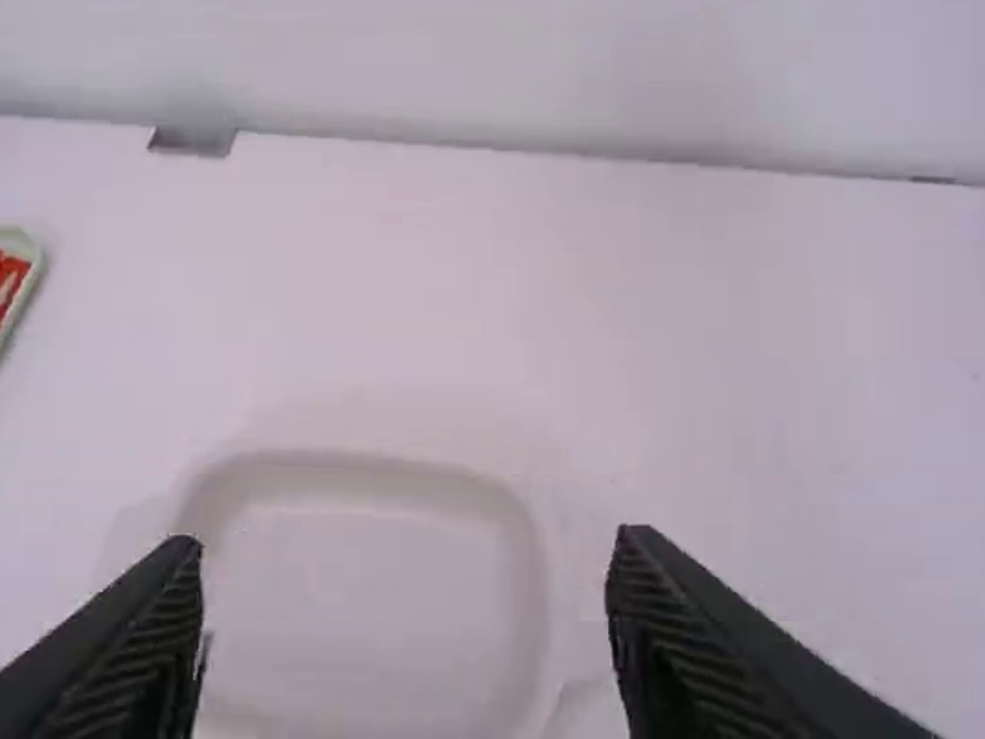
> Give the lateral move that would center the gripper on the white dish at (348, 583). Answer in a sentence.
The lateral move that lines the hand up with the white dish at (348, 583) is 31 mm left.
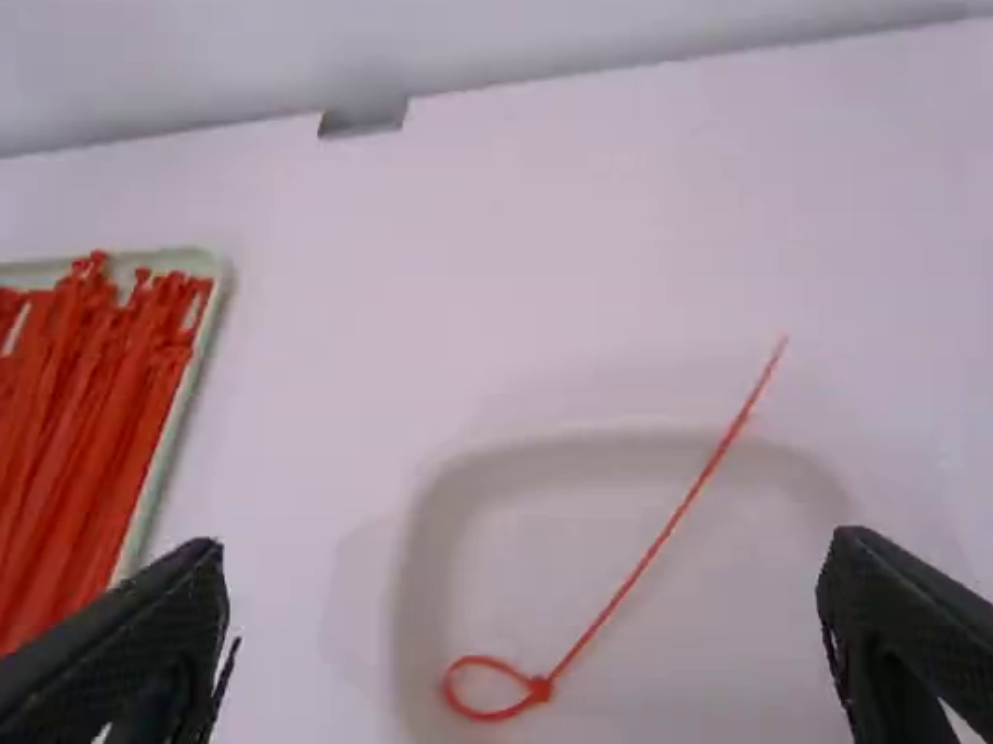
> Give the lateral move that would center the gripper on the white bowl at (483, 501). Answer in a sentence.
The lateral move that lines the hand up with the white bowl at (483, 501) is 20 mm left.
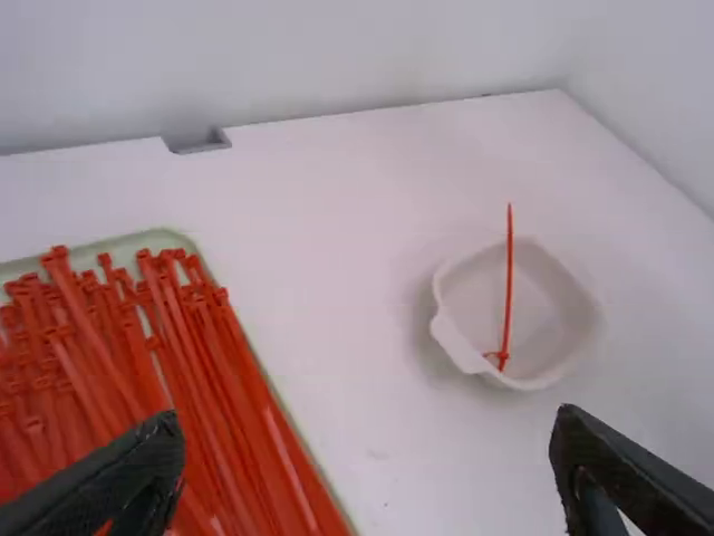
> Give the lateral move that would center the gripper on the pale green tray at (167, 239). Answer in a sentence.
The lateral move that lines the hand up with the pale green tray at (167, 239) is 172 mm left.
